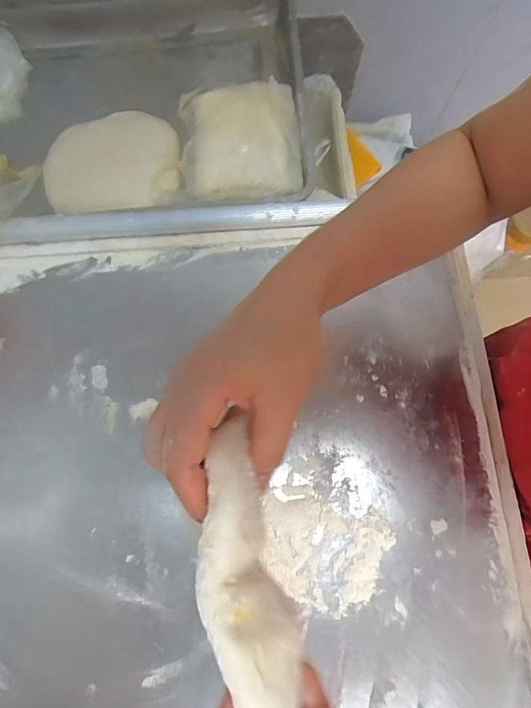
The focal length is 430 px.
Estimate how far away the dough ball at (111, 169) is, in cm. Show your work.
Edge pixels: (43, 164), (179, 164)
True size ≈ 20.1 cm
Size in pixels = 179 - 43 = 136 px
Depth = focal length × true size / size in pixels = 430 × 20.1 / 136 = 63.6 cm
